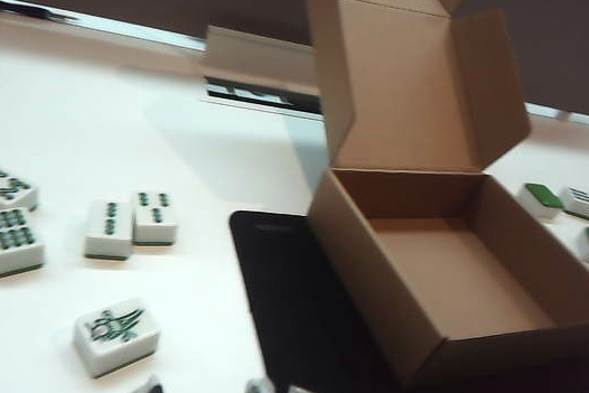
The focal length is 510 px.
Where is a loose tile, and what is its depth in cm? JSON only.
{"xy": [114, 335], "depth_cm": 30.7}
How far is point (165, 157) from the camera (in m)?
0.506
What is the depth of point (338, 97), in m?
0.437
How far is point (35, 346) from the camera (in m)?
0.311
